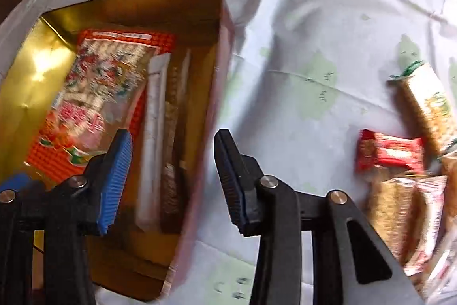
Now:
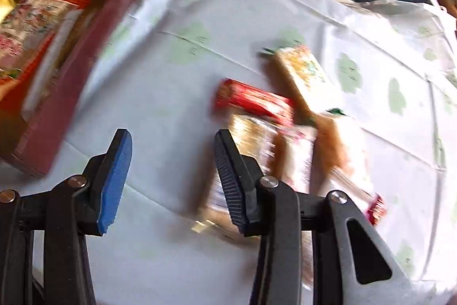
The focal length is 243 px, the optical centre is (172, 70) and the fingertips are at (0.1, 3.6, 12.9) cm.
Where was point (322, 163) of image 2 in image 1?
[445, 209]
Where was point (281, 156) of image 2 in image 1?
[419, 217]
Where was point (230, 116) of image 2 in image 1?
[377, 182]
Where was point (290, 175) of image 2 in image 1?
[425, 236]
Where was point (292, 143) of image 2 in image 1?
[428, 198]
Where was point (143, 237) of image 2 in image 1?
out of view
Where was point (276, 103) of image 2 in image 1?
[413, 150]
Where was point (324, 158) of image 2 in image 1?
[447, 202]
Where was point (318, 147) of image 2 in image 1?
[446, 194]
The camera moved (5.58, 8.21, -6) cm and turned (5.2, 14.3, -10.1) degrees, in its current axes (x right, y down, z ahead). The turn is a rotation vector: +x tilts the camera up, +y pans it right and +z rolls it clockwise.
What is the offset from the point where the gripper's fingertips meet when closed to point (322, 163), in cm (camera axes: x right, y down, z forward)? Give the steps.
Match in image 1: (445, 209)
Lens distortion: too large to triangulate
Depth by eye ≈ 18.1 cm
Right of the camera ≈ 13.9 cm
Down from the camera ≈ 8.6 cm
Offset = (right, down, depth) − fingertips = (13.9, 8.6, 18.1) − (0.1, 3.6, 12.9) = (13.8, 5.0, 5.2) cm
Between the fingers? no
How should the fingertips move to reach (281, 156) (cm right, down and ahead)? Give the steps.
Match in image 1: (419, 217)
Lens distortion: too large to triangulate
Depth by eye ≈ 17.3 cm
Right of the camera ≈ 8.8 cm
Down from the camera ≈ 7.0 cm
Offset = (right, down, depth) − fingertips = (8.8, 7.0, 17.3) − (0.1, 3.6, 12.9) = (8.7, 3.4, 4.4) cm
Between the fingers? no
